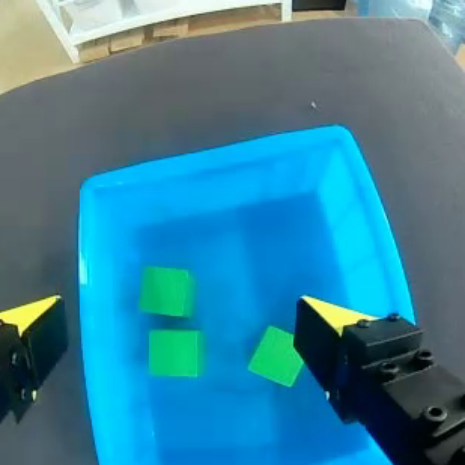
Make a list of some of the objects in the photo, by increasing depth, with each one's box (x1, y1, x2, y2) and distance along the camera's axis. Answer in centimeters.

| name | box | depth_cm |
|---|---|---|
| green cube | [248, 327, 304, 387] | 15.8 |
| green cube | [149, 330, 203, 378] | 17.0 |
| green cube | [138, 266, 196, 318] | 19.0 |
| cardboard box | [108, 29, 144, 53] | 143.4 |

